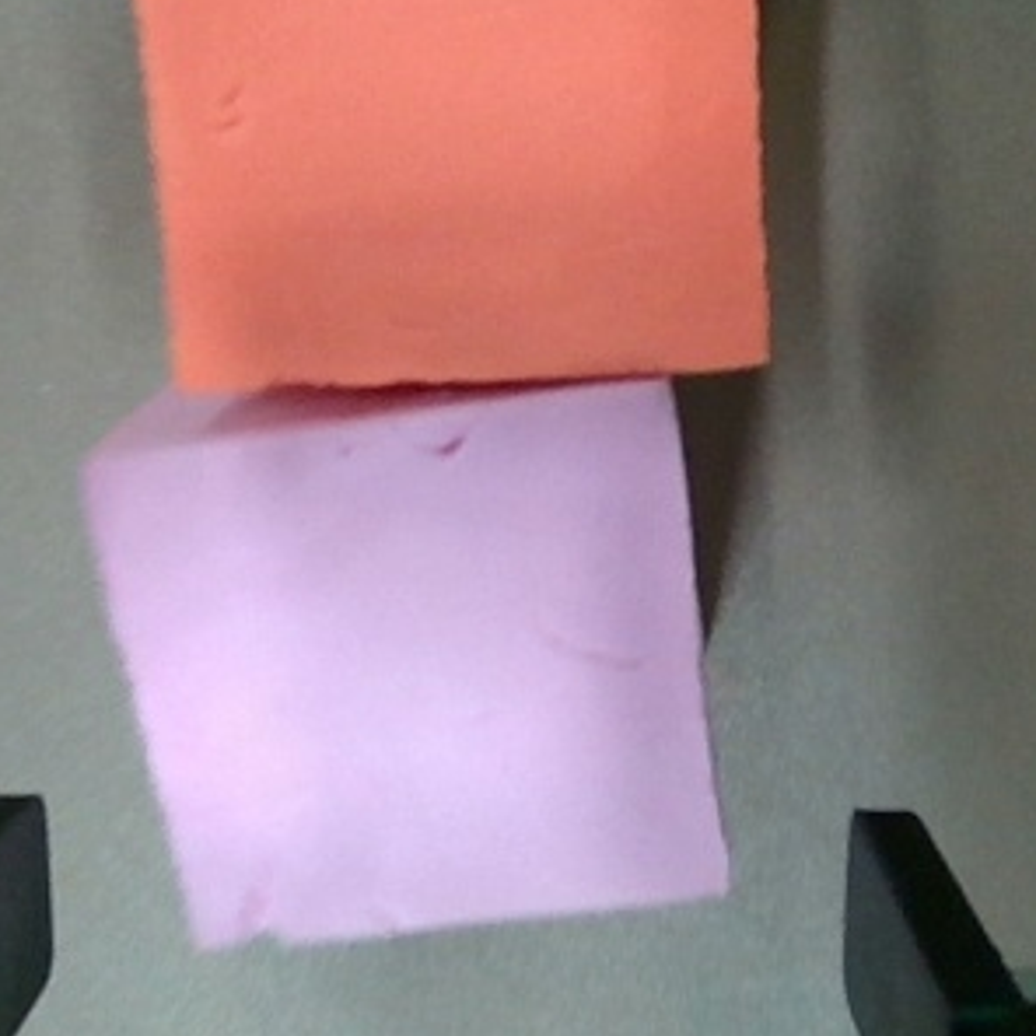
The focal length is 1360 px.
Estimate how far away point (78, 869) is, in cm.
21.4
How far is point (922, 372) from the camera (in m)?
0.195
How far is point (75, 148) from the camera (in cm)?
18.7
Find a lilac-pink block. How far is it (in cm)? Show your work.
Location: (411, 631)
Edges: (130, 680), (697, 617)
Size in pixels = sqrt((697 - 130)^2 + (680 - 617)^2) = 570 px
True size: about 5.9 cm
Distance from the camera = focal length * true size / size in pixels = 1360 * 5.9 / 570 = 14.1 cm
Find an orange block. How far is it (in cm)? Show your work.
Location: (449, 1)
Edges: (149, 88), (754, 58)
Size in pixels = sqrt((754 - 149)^2 + (88 - 58)^2) = 606 px
True size: about 5.8 cm
Distance from the camera = focal length * true size / size in pixels = 1360 * 5.8 / 606 = 13.0 cm
